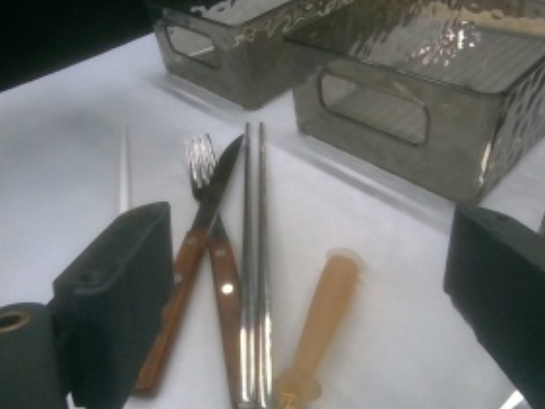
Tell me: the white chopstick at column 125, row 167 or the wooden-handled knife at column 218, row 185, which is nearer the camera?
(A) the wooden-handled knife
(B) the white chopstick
A
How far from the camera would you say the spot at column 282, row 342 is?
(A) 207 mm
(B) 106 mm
A
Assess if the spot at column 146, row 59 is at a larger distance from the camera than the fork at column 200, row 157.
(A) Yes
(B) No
A
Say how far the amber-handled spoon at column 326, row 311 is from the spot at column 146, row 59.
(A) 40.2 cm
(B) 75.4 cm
A
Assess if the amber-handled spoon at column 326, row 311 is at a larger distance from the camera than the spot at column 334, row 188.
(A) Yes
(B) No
B
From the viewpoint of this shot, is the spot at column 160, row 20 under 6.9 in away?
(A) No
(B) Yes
A
